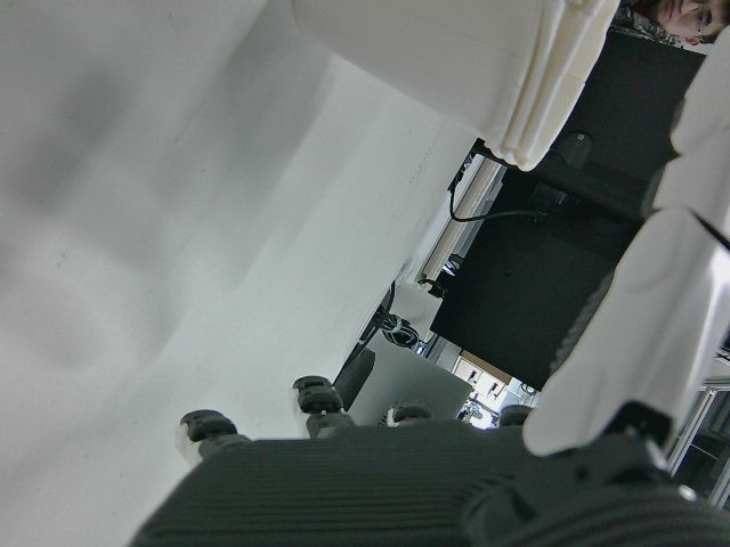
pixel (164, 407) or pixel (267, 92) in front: pixel (267, 92)
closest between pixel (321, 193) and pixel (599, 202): pixel (321, 193)
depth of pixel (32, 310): 0.18m
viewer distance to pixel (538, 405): 0.09m
